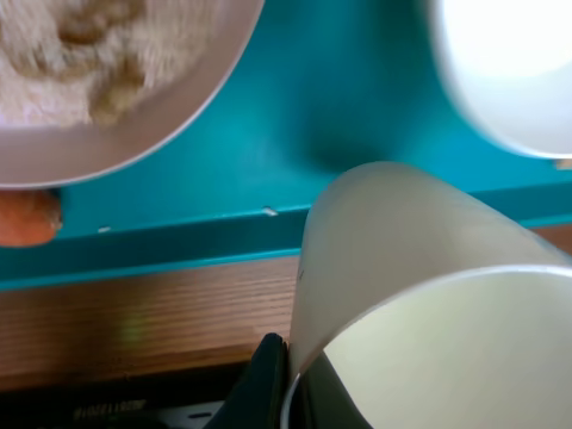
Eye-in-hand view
Of point (334, 381) and point (36, 364), the camera is closer to point (334, 381).
Looking through the camera, point (546, 339) is about 9.9 centimeters away.
Of point (346, 144) and point (227, 28), the one nearer the lens is point (227, 28).
From point (227, 28) to point (546, 339) it is 12.7 centimeters.
Measured from the camera, point (112, 311) is 22.5 centimeters away.
In camera coordinates, point (278, 125) has a depth of 15.9 centimeters.
The Euclidean distance from point (112, 311) to point (346, 144) measures 16.4 centimeters.
In the real scene, point (36, 364) and point (334, 381) are separated by 25.7 centimeters, point to point.
